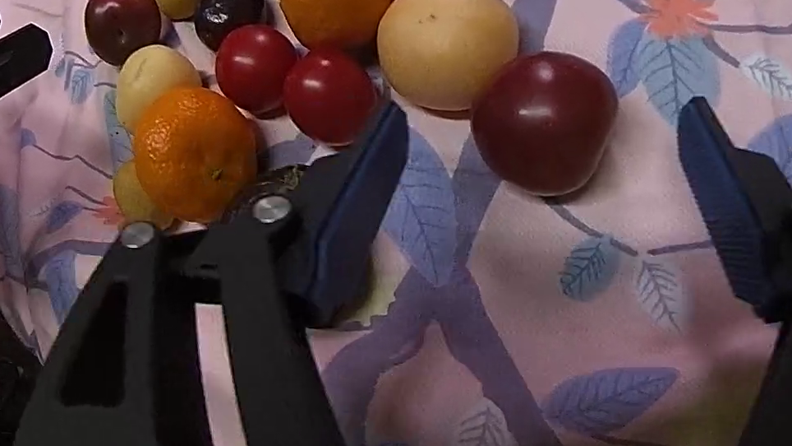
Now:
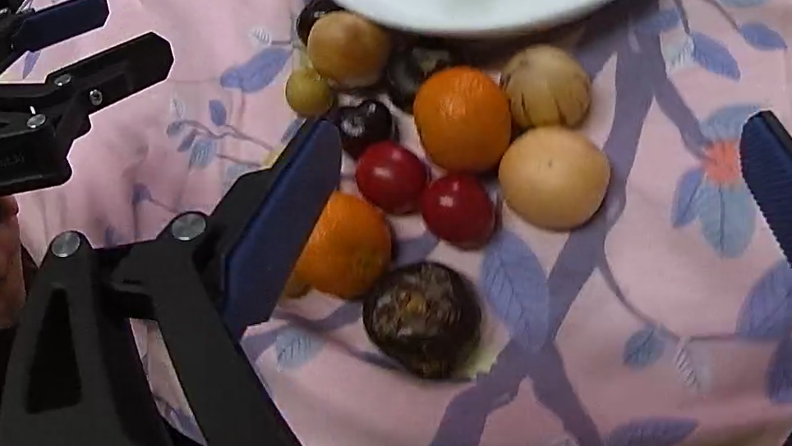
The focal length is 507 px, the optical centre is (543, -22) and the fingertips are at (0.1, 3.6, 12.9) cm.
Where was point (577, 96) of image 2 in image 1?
out of view
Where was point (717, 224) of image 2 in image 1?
[669, 88]
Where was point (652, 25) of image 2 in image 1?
out of view
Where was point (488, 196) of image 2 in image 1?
[370, 78]
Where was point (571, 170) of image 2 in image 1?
[461, 24]
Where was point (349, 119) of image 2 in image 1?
[212, 6]
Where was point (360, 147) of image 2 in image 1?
[221, 35]
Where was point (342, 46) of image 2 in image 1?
out of view
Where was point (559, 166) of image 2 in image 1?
[444, 20]
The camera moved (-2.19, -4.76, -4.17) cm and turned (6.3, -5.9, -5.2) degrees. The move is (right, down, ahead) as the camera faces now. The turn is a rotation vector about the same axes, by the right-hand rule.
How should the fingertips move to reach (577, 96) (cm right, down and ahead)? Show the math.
In image 1: out of view, so can't triangulate
Depth ≈ 22.0 cm
Right of the camera = (x - centre x) * depth / focal length = (577 - 543) * 22.0 / 507 = 1.5 cm
Down from the camera = (y - centre y) * depth / focal length = (96 - (-22)) * 22.0 / 507 = 5.1 cm
From the fingertips = (right, down, depth) - fingertips = (1.5, 5.1, 22.0) - (0.1, 3.6, 12.9) = (1.4, 1.5, 9.1) cm
Between the fingers? no
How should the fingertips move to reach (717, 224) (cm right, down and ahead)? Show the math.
In image 1: (669, 88)
Lens distortion: too large to triangulate
Depth ≈ 18.7 cm
Right of the camera ≈ 7.4 cm
Down from the camera ≈ 10.4 cm
From the fingertips = (right, down, depth) - fingertips = (7.4, 10.4, 18.7) - (0.1, 3.6, 12.9) = (7.3, 6.8, 5.8) cm
Between the fingers? no
